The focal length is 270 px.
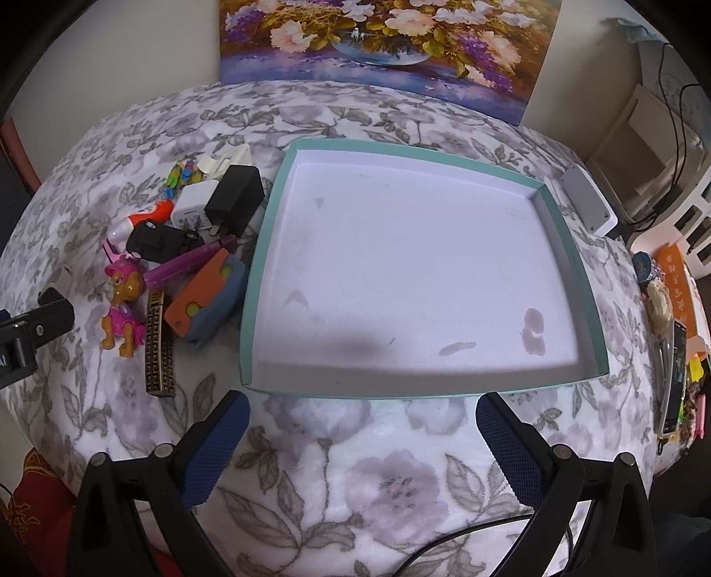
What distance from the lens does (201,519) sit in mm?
122

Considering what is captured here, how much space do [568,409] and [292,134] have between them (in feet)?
1.334

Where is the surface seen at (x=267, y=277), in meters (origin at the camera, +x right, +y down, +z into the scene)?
(-0.069, -0.026, 0.193)

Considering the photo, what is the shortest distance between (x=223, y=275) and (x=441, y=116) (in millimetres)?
372

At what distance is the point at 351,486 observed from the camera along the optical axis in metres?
0.147

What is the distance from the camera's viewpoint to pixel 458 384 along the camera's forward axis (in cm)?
17.8

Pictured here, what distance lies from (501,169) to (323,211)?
0.663 feet

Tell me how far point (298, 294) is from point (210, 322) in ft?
0.215

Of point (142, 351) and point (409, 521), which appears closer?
point (409, 521)

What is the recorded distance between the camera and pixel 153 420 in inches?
5.68

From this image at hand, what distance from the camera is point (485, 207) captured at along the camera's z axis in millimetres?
249

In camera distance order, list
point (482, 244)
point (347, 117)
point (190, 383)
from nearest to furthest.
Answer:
1. point (190, 383)
2. point (482, 244)
3. point (347, 117)

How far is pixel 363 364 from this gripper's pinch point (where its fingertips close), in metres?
0.048

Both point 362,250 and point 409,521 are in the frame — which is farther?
point 362,250

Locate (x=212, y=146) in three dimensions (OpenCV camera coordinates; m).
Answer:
(-0.185, -0.208, 0.259)

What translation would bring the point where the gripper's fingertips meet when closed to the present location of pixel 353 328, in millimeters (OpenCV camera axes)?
(-6, -26, 57)

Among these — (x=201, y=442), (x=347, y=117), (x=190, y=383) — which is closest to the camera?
(x=201, y=442)

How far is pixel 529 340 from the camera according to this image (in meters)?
0.196

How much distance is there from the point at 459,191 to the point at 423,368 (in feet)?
0.625

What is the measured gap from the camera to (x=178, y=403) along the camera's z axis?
15.3cm

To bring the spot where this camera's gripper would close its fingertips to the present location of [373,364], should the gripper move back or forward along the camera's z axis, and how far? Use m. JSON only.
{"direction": "forward", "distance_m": 0.048}

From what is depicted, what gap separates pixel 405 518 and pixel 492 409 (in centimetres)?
11.3

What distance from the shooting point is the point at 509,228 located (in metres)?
0.243

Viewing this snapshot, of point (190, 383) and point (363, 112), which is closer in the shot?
point (190, 383)

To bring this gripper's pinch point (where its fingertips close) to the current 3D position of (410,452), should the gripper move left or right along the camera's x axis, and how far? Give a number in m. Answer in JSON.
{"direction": "right", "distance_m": 0.031}

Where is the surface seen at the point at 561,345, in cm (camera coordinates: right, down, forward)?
(18.2, 3.0, 19.8)

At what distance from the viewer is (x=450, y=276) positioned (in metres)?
0.210
